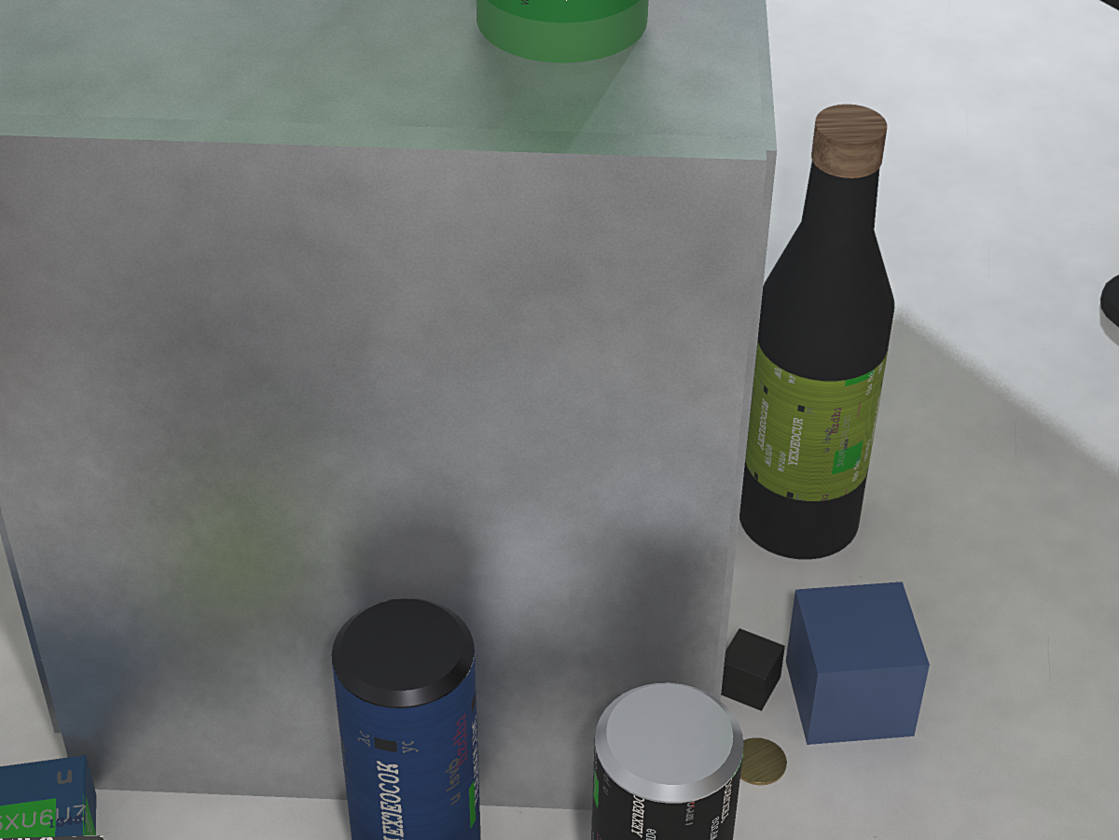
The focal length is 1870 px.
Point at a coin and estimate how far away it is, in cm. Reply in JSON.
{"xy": [762, 762], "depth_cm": 81.8}
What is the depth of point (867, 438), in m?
0.873
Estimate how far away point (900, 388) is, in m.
1.006
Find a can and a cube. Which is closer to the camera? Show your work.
Can: at (408, 722), depth ≈ 68.2 cm
Cube: at (752, 668), depth ≈ 83.0 cm
Depths: 68.2 < 83.0
Answer: can
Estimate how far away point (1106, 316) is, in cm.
105.0
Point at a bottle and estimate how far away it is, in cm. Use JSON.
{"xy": [821, 352], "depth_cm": 82.4}
